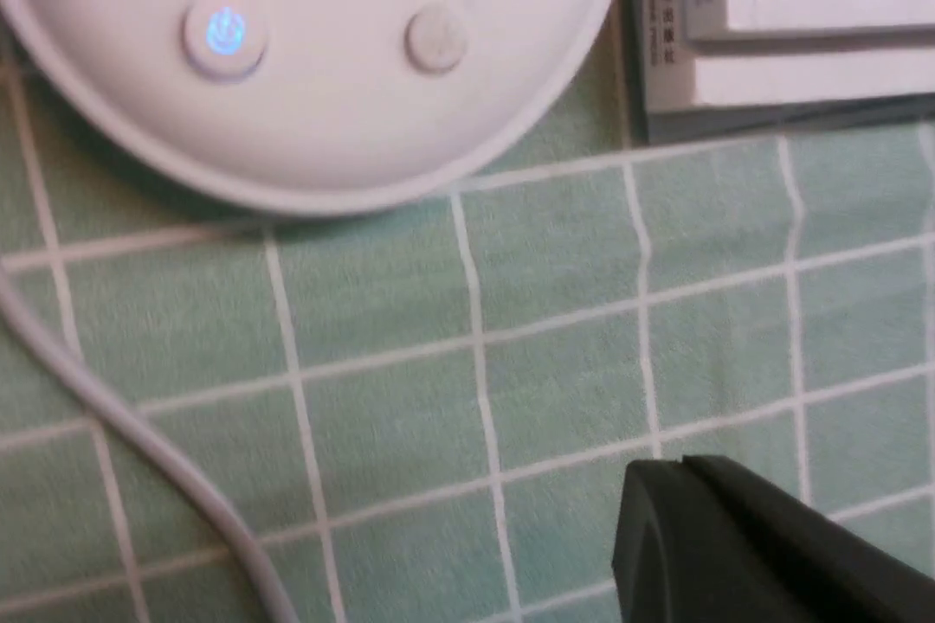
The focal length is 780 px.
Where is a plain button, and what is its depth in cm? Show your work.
Pixel: (435, 40)
Edges: (407, 51), (462, 29)
Size in the image = √((462 − 407)² + (51 − 29)²) = 59 px
Real size ≈ 1.3 cm
Depth = focal length × real size ÷ size in the image = 780 × 1.3 ÷ 59 = 17.2 cm
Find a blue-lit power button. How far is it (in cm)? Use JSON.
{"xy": [226, 34], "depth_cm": 15.5}
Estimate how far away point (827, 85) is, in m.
0.192
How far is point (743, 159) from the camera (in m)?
0.225
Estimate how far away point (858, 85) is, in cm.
19.5
